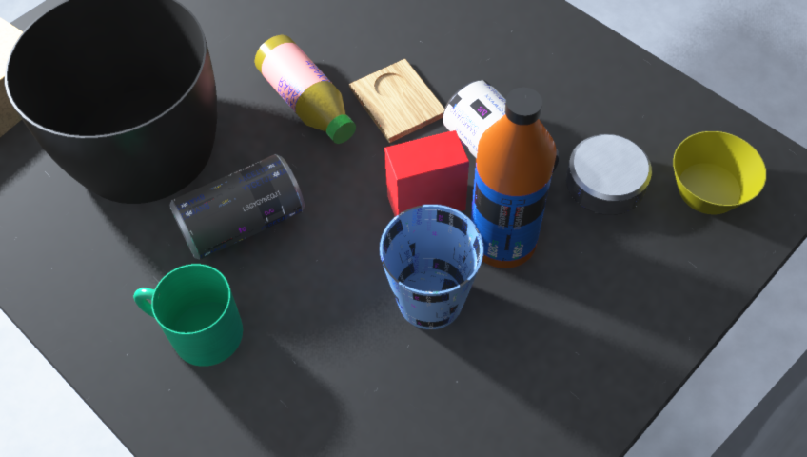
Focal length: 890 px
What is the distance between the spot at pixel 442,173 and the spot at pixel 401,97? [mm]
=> 176
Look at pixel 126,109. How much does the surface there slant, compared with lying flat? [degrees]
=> 0
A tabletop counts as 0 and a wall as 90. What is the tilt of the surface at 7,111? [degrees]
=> 90
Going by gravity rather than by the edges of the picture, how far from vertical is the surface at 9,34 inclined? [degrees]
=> 90
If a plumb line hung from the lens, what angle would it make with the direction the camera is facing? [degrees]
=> 32
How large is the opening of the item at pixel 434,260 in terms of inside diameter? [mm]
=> 89
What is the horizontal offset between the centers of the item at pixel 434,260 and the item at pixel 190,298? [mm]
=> 221
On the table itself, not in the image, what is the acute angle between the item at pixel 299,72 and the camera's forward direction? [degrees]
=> 35
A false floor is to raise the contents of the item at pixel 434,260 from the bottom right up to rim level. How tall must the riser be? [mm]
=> 99
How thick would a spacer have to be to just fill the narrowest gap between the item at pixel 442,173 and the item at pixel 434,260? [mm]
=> 45
